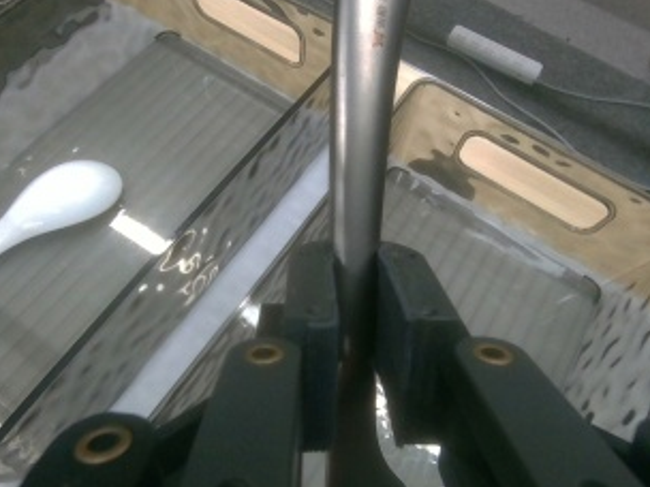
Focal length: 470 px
Operator: What depth would a depth sensor at the camera report for the slim metal utensil handle at <362, 131>? In cm, please.
Robot: 8.9 cm
Operator: Camera distance of the surface at <467, 135>? In cm, please.
Robot: 25.3 cm
Operator: What's the camera's distance to the surface at <283, 152>? In cm, please.
Robot: 24.1 cm
Operator: In three-dimensional space, how far apart are the surface at <313, 229> and the surface at <589, 154>? In cm, please.
Robot: 131.8 cm
Operator: The surface at <589, 154> is how far from the camera? In cm, please.
Robot: 128.0 cm
